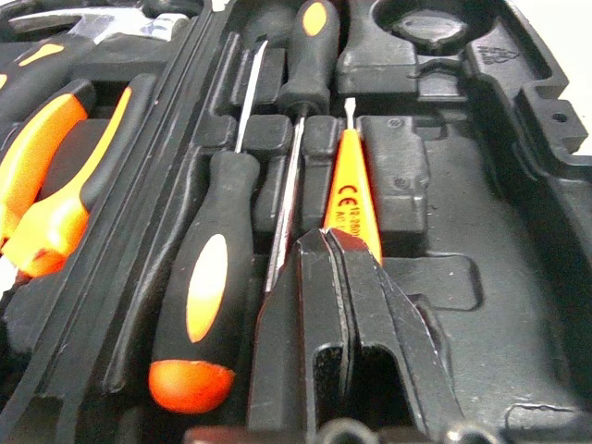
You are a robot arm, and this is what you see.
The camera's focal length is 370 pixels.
Depth of the small red screwdriver at column 354, row 189 from the viewer? Roughly is fine.
115 mm
Checking: how far is the surface at column 320, row 315 from my camera right now? Roughly is fine.
62 mm
The surface at column 384, row 203 is less than 50 mm from camera, true?
no
Check whether the surface at column 292, row 162 lies at a greater depth than the surface at column 77, row 263.
yes
In terms of depth, which comes first from the camera: the surface at column 511, row 64 or the surface at column 546, row 114?
the surface at column 546, row 114
How far away from the viewer does the surface at column 64, row 211 sit? Roughly is fine.
112 mm
